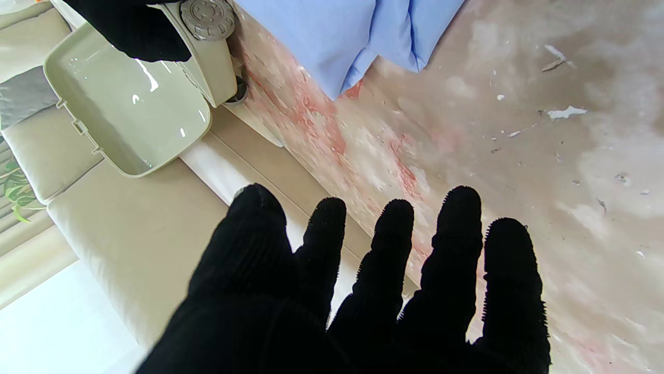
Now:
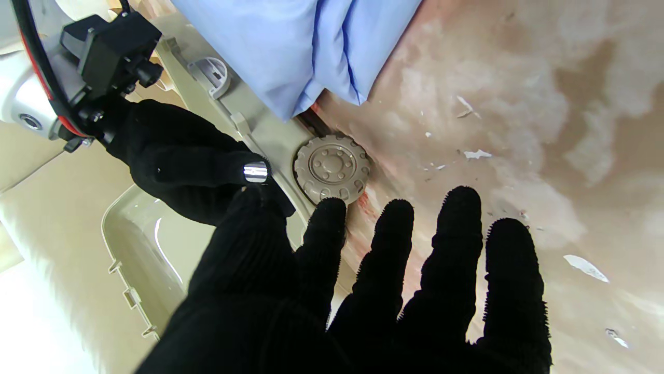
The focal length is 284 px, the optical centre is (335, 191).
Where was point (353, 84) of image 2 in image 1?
[413, 48]
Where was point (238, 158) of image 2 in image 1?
moved
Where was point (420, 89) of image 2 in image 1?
[495, 44]
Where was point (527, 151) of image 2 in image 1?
[638, 100]
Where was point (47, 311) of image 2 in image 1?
[96, 310]
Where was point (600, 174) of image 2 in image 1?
out of view
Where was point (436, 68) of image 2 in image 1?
[519, 15]
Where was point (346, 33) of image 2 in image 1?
out of view
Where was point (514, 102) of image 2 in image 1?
[625, 42]
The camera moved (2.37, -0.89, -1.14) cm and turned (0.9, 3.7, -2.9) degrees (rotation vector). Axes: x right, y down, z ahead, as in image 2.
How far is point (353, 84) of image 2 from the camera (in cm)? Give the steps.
Same point in image 1: (413, 48)
Lens distortion: small
With the camera's turn undone = (413, 48) rotated by (-0.9, -3.7, 2.9) degrees = (400, 59)
Disparity in x = 400 - 353 = 47 px
Pixels from centre = 400 - 335 = 65 px
Depth = (focal length · move right - pixels from centre · move ahead) / disparity = (284 · 2.37 - 65 · (-1.14)) / 47 = (673.08 - (-74.1)) / 47 = 747.18 / 47 = 15.9 cm
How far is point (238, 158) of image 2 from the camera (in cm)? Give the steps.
Same point in image 1: it moved, so can't triangulate
Depth by eye ≈ 17.9 cm
